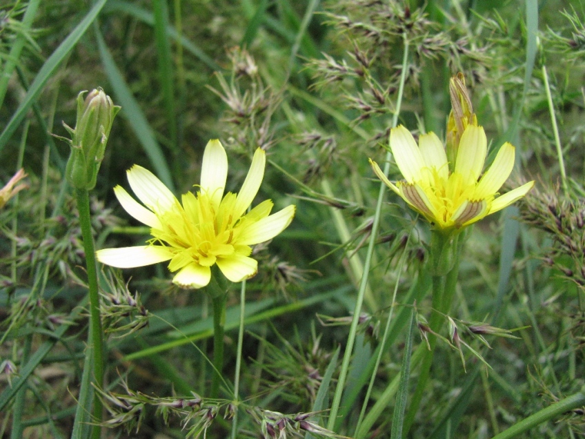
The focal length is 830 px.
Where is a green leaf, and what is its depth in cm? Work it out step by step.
Pixel: (134, 114)
Edges: (95, 28), (172, 190)
Span in pixels = √((172 − 95)² + (190 − 28)²) = 179 px
Physical span ≈ 4.9 cm
Distance from the camera = focal length × physical span ÷ span in pixels = 830 × 4.9 ÷ 179 = 22.7 cm
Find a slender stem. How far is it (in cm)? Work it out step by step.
Pixel: (368, 261)
Edges: (332, 427), (404, 35)
Span in pixels = √((404 − 332)² + (427 − 35)²) = 399 px
Physical span ≈ 7.4 cm
Distance from the camera = focal length × physical span ÷ span in pixels = 830 × 7.4 ÷ 399 = 15.4 cm
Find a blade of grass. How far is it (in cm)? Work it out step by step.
Pixel: (235, 322)
Edges: (123, 359), (349, 289)
Span in pixels = √((349 − 123)² + (359 − 289)²) = 237 px
Physical span ≈ 5.8 cm
Distance from the camera = focal length × physical span ÷ span in pixels = 830 × 5.8 ÷ 237 = 20.3 cm
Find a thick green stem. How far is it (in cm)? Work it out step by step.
Pixel: (217, 342)
Edges: (216, 397), (220, 295)
Span in pixels = √((220 − 216)² + (397 − 295)²) = 102 px
Physical span ≈ 2.0 cm
Distance from the camera = focal length × physical span ÷ span in pixels = 830 × 2.0 ÷ 102 = 16.3 cm
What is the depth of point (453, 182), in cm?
16.0
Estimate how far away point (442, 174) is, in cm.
16.4
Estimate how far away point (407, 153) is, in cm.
16.7
